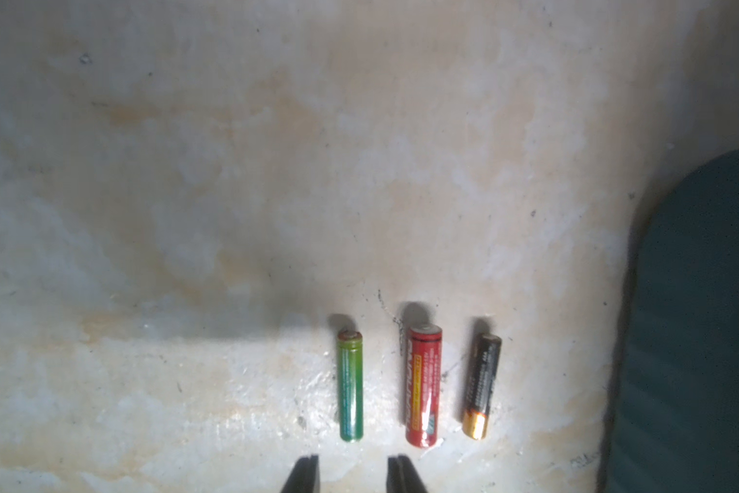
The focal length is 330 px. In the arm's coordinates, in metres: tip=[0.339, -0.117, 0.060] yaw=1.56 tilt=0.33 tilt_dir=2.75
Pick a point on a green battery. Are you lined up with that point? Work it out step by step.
Green battery: pixel (349, 338)
Going straight down, the gripper lands at: (350, 403)
Offset right in the picture ≈ 0.000 m
Offset up in the picture ≈ 0.026 m
Picture right, in the arm's axes = (cos(yaw), sin(yaw)) = (cos(1.56), sin(1.56)) = (0.011, 1.000)
Picture up, in the arm's axes = (-sin(yaw), cos(yaw)) = (-1.000, 0.011)
Move = offset right × picture right + offset up × picture up = 0.000 × (0.011, 1.000) + 0.026 × (-1.000, 0.011) = (-0.026, 0.000) m
Goal = tip + move = (0.339, -0.117) + (-0.026, 0.000) = (0.313, -0.117) m
Length of the move = √((-0.026)² + 0.000²) = 0.026 m
Lined up (within 0.02 m)? 0.026 ≥ 0.02, so no
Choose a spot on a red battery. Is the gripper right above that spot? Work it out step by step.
Red battery: pixel (423, 357)
Going straight down, the gripper lands at: (350, 403)
Offset right in the picture ≈ 0.029 m
Offset up in the picture ≈ 0.018 m
Picture right, in the arm's axes = (cos(yaw), sin(yaw)) = (cos(1.56), sin(1.56)) = (0.011, 1.000)
Picture up, in the arm's axes = (-sin(yaw), cos(yaw)) = (-1.000, 0.011)
Move = offset right × picture right + offset up × picture up = 0.029 × (0.011, 1.000) + 0.018 × (-1.000, 0.011) = (-0.018, 0.029) m
Goal = tip + move = (0.339, -0.117) + (-0.018, 0.029) = (0.321, -0.088) m
Length of the move = √((-0.018)² + 0.029²) = 0.034 m
Lined up (within 0.02 m)? 0.034 ≥ 0.02, so no
